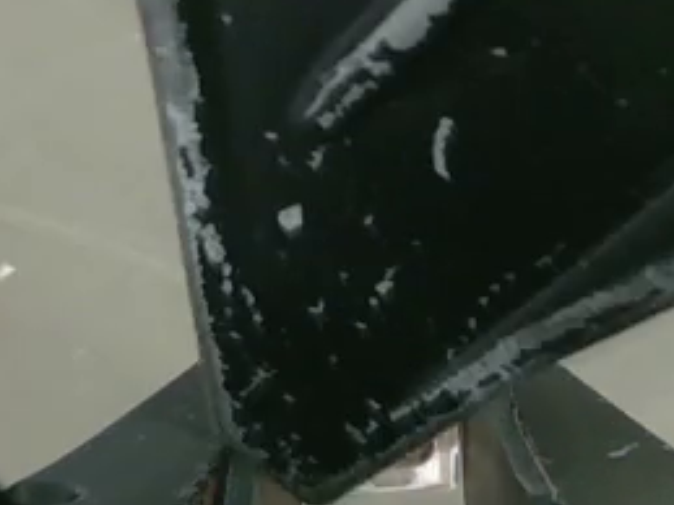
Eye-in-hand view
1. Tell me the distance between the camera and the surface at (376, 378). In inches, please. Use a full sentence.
The distance from the camera to the surface at (376, 378) is 2.9 inches.
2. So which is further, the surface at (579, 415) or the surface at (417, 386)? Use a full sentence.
Comparing the surface at (579, 415) with the surface at (417, 386), the object at greater depth is the surface at (579, 415).
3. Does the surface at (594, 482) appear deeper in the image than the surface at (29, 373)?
no
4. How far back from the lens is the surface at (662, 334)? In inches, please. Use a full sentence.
The picture puts the surface at (662, 334) at a depth of 15.2 inches.
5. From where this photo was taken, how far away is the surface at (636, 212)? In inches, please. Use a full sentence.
From the viewpoint of this photo, the surface at (636, 212) is 2.4 inches away.
